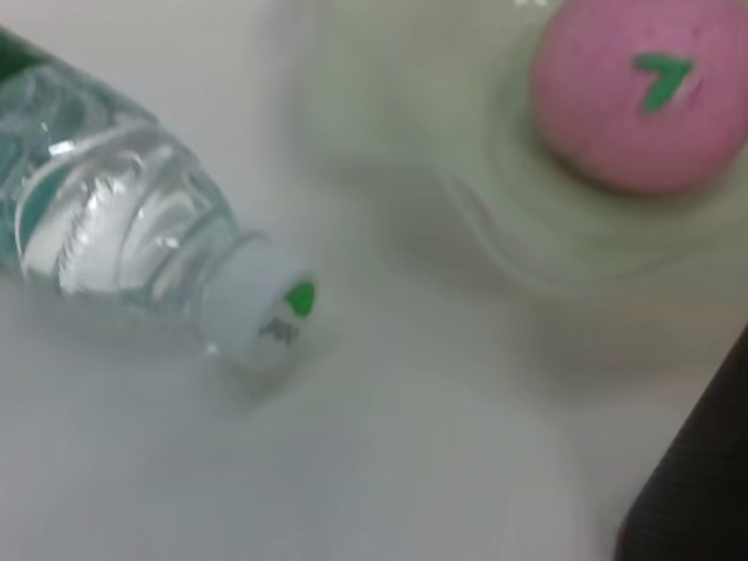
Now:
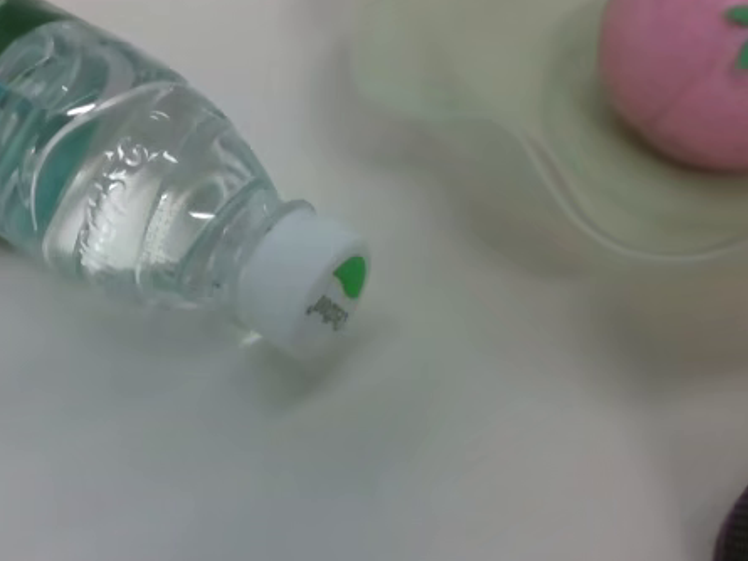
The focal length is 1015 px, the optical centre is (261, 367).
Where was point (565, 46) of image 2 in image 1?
[504, 77]
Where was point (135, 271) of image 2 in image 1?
[109, 292]
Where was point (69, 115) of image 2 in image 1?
[49, 150]
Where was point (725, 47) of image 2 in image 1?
[634, 90]
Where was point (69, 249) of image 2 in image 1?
[48, 271]
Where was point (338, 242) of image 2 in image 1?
[289, 270]
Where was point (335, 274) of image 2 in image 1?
[286, 298]
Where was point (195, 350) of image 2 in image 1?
[165, 359]
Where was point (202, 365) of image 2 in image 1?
[170, 373]
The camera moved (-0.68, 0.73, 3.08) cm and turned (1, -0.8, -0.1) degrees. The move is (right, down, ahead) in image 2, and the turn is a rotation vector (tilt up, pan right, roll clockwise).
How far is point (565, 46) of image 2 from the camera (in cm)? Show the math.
In image 1: (504, 77)
Lens distortion: small
With the camera's turn undone = (504, 77) rotated by (-1, 0.8, 0.1) degrees = (518, 96)
Shift in y = 96 − 46 = 50 px
Pixels from centre = 96 − 367 = -271 px
Depth = (focal length × move down − pixels from centre × move ahead) / shift = (1015 × 0.73 − (-271) × 3.08) / 50 = (740.95 − (-834.68)) / 50 = 1575.63 / 50 = 31.5 cm
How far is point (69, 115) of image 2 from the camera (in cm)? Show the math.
In image 1: (49, 150)
Lens distortion: small
With the camera's turn undone = (49, 150) rotated by (-1, 0.8, 0.1) degrees = (65, 169)
Shift in y = 169 − 115 = 54 px
Pixels from centre = 169 − 367 = -198 px
Depth = (focal length × move down − pixels from centre × move ahead) / shift = (1015 × 0.73 − (-198) × 3.08) / 54 = (740.95 − (-609.84)) / 54 = 1350.79 / 54 = 25.0 cm
